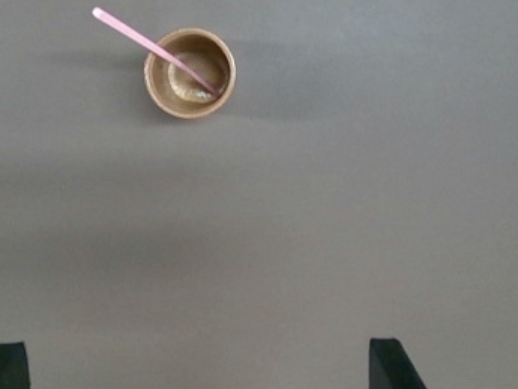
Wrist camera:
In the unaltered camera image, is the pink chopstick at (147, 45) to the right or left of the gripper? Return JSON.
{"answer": "left"}
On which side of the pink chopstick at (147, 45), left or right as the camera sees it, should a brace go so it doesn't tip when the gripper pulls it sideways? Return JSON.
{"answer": "right"}
